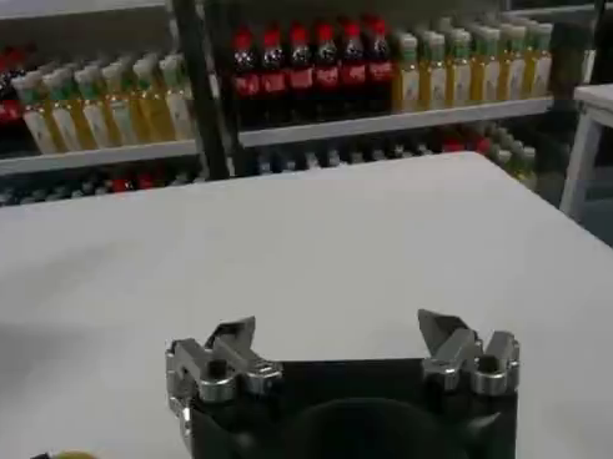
**Next, the distance between point column 119, row 45 and point column 230, row 314. Use cm. No need to be exact. Reply in plain English.**
About 124 cm, straight-line.

**camera distance: point column 588, row 275 less than point column 101, row 57?**
yes

**From the camera's viewpoint, is point column 71, row 202 closer in than point column 301, row 155?**
yes

**How far is point column 119, row 45 from where the picture was taken, in cm? No need to be exact. Reply in plain English.**
It's 131 cm away.

**Along the viewing direction, how far away is point column 289, row 226, in cm? No need to be exact. Reply in plain English.**
Depth: 52 cm.

**Does the gap between the lens and point column 230, row 314 exceed 60 cm?**
no

**What's the distance between point column 289, row 226 and point column 588, row 275, in cm? No need to be exact. Reply in plain English.**
Looks like 33 cm.

